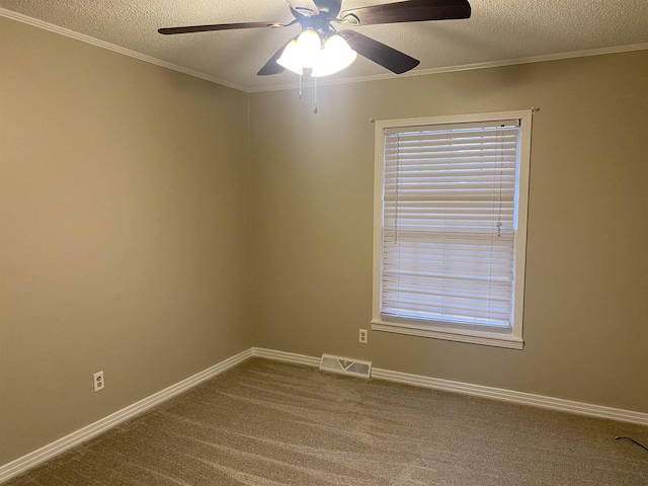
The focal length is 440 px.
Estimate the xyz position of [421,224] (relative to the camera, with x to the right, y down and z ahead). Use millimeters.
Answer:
(757, -145, 3391)

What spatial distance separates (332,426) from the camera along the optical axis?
2.86 meters

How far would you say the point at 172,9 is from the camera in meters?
2.21

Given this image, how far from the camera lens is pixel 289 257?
12.7ft

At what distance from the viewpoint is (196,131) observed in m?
3.38

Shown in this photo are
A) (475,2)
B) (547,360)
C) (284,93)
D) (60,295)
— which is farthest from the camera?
(284,93)

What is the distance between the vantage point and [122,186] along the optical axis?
2836 mm

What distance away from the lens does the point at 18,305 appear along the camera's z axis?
2.33 m

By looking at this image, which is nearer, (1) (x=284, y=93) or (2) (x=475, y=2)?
(2) (x=475, y=2)

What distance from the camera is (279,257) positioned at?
12.9 ft

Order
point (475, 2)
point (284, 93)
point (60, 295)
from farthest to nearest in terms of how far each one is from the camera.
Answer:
point (284, 93) → point (60, 295) → point (475, 2)

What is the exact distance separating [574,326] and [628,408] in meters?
0.62

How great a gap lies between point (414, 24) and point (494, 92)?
980 mm

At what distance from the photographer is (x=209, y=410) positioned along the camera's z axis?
306cm

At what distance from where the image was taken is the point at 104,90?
2695 mm

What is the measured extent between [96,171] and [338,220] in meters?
1.82

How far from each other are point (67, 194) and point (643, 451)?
3.68 metres

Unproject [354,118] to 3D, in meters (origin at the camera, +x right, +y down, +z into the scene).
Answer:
(0.25, -0.99, 3.50)

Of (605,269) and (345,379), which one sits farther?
(345,379)

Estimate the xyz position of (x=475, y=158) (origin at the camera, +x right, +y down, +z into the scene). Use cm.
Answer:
(110, -62, 318)

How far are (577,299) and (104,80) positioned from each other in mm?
3380

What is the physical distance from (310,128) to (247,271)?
4.62 ft

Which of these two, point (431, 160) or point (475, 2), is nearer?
point (475, 2)
